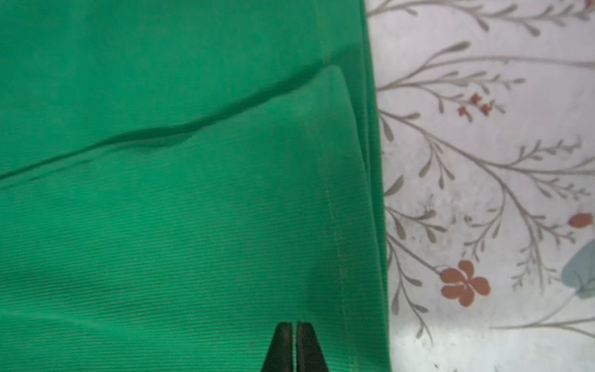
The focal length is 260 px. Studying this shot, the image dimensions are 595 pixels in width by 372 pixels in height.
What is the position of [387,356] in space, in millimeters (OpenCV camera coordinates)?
(37, 67, 107)

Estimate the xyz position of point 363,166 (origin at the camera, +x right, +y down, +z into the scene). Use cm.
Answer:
(2.7, -0.8, 10.6)

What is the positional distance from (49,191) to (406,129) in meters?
0.160

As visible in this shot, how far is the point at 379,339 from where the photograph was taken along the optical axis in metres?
0.107

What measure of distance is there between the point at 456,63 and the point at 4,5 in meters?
0.202

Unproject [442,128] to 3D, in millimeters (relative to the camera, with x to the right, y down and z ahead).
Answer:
(59, -22, 107)

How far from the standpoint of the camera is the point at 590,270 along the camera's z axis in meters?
0.103

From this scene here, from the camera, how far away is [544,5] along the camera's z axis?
0.329ft

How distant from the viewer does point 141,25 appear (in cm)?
11.3

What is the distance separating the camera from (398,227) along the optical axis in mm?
111

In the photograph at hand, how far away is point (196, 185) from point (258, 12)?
0.073 m

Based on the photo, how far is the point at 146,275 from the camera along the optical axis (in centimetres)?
11.3

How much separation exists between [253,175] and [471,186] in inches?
3.56

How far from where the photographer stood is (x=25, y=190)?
0.117 m

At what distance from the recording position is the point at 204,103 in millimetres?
111

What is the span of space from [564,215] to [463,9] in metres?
0.086

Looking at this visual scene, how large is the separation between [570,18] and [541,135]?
0.042m

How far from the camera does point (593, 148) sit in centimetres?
10.1
